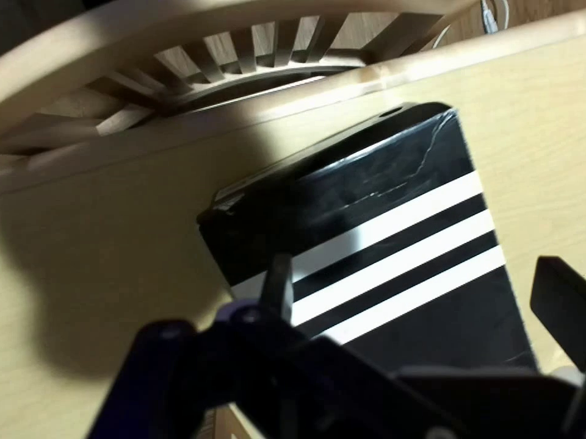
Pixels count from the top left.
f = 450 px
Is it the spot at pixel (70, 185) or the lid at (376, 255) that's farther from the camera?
That would be the spot at pixel (70, 185).
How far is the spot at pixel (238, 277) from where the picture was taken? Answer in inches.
Somewhere near 14.4 inches.
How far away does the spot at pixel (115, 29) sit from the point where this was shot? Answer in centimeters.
31.7 centimeters or so.
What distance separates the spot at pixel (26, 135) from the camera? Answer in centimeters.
It's 41.9 centimeters away.
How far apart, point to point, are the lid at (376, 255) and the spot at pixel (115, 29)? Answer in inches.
My estimate is 10.1 inches.
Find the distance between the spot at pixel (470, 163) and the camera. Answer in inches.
About 14.2 inches.
